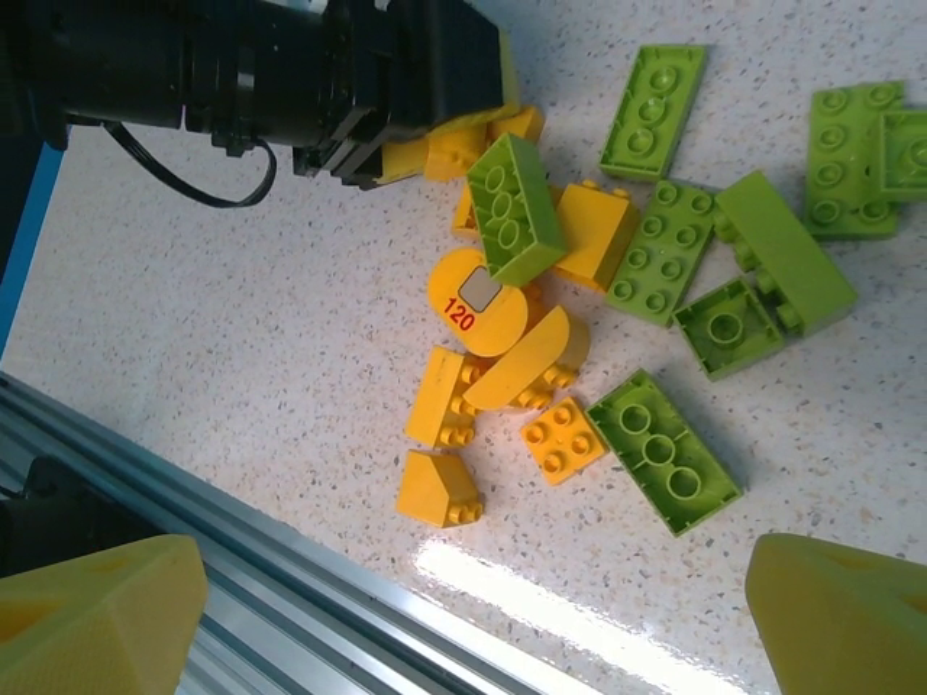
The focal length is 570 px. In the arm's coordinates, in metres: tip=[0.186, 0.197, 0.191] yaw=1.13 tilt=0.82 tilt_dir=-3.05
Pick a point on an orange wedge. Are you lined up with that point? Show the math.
Orange wedge: at (435, 494)
Where the gripper would land if lowered vertically: (659, 514)
Gap right in the image ~ -0.101 m
Gap up in the image ~ 0.008 m
Image right, in the arm's axes = (cos(yaw), sin(yaw)) = (cos(1.13), sin(1.13)) = (0.427, 0.904)
Image up, in the arm's axes = (-sin(yaw), cos(yaw)) = (-0.904, 0.427)
Move = gap right * image right + gap up * image up = -0.101 * (0.427, 0.904) + 0.008 * (-0.904, 0.427) = (-0.050, -0.088) m
Target = tip + move = (0.186, 0.197) + (-0.050, -0.088) = (0.136, 0.109) m
Distance to move = sqrt((-0.050)**2 + (-0.088)**2) = 0.101 m
Lined up (within 0.02 m)? 0.101 >= 0.02, so no
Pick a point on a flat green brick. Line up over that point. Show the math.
Flat green brick: at (669, 452)
Where the gripper would land if lowered vertically: (659, 514)
Gap right in the image ~ 0.005 m
Gap up in the image ~ 0.024 m
Image right, in the arm's axes = (cos(yaw), sin(yaw)) = (cos(1.13), sin(1.13)) = (0.427, 0.904)
Image up, in the arm's axes = (-sin(yaw), cos(yaw)) = (-0.904, 0.427)
Move = gap right * image right + gap up * image up = 0.005 * (0.427, 0.904) + 0.024 * (-0.904, 0.427) = (-0.020, 0.015) m
Target = tip + move = (0.186, 0.197) + (-0.020, 0.015) = (0.166, 0.212) m
Distance to move = sqrt((-0.020)**2 + 0.015**2) = 0.025 m
Lined up before the move (within 0.02 m)? 0.025 >= 0.02, so no
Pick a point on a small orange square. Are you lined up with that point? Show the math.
Small orange square: at (565, 437)
Where the gripper would land if lowered vertically: (659, 514)
Gap right in the image ~ -0.042 m
Gap up in the image ~ 0.033 m
Image right, in the arm's axes = (cos(yaw), sin(yaw)) = (cos(1.13), sin(1.13)) = (0.427, 0.904)
Image up, in the arm's axes = (-sin(yaw), cos(yaw)) = (-0.904, 0.427)
Move = gap right * image right + gap up * image up = -0.042 * (0.427, 0.904) + 0.033 * (-0.904, 0.427) = (-0.048, -0.024) m
Target = tip + move = (0.186, 0.197) + (-0.048, -0.024) = (0.138, 0.173) m
Distance to move = sqrt((-0.048)**2 + (-0.024)**2) = 0.054 m
Lined up (within 0.02 m)? 0.054 >= 0.02, so no
